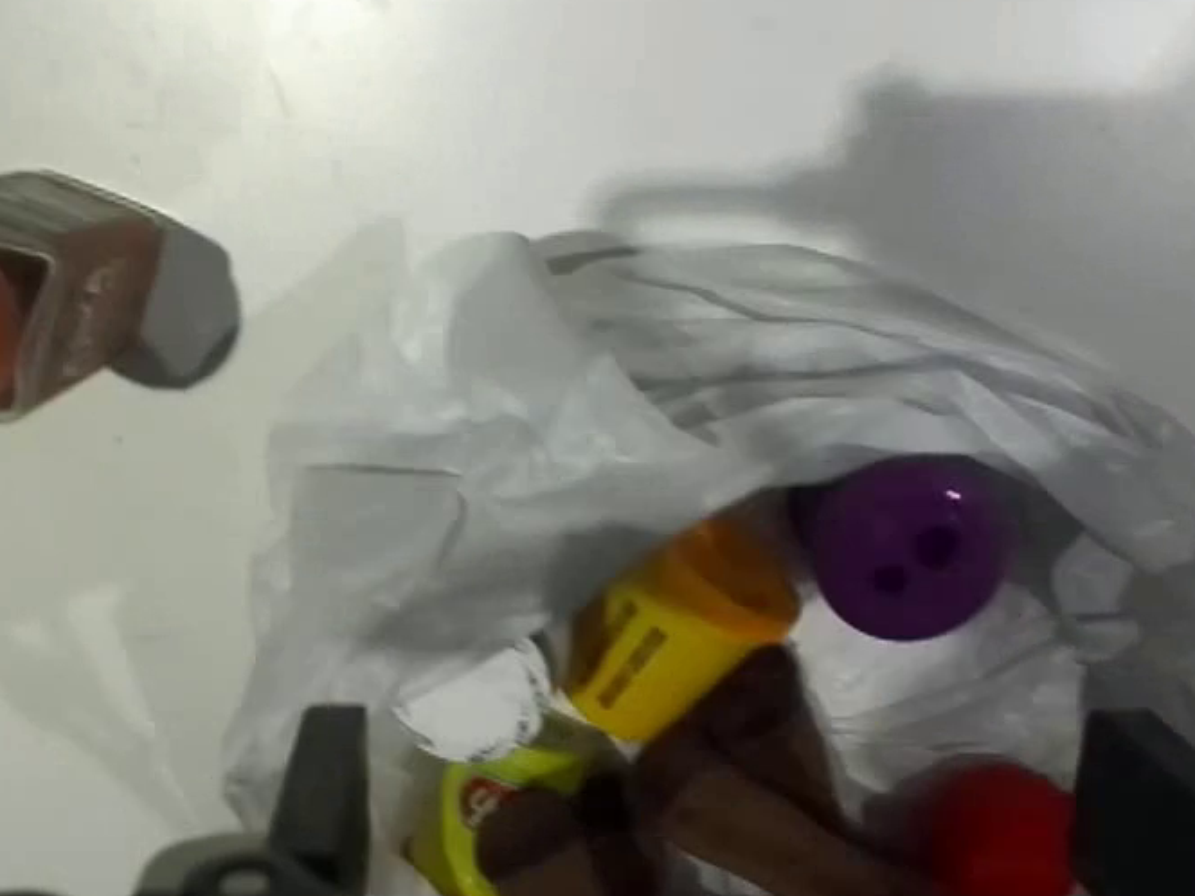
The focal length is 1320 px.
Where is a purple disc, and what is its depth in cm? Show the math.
Pixel: (898, 524)
Edges: (816, 579), (1000, 518)
Size in pixels = √((1000 − 816)² + (579 − 518)²) = 194 px
Real size ≈ 4.4 cm
Depth = focal length × real size / size in pixels = 1320 × 4.4 / 194 = 29.9 cm
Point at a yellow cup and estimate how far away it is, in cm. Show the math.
Pixel: (699, 605)
Edges: (572, 706), (773, 553)
Size in pixels = √((773 − 572)² + (706 − 553)²) = 253 px
Real size ≈ 6.8 cm
Depth = focal length × real size / size in pixels = 1320 × 6.8 / 253 = 35.5 cm
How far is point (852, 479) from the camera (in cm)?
31.8
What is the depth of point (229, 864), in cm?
11.6
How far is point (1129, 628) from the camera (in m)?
0.301
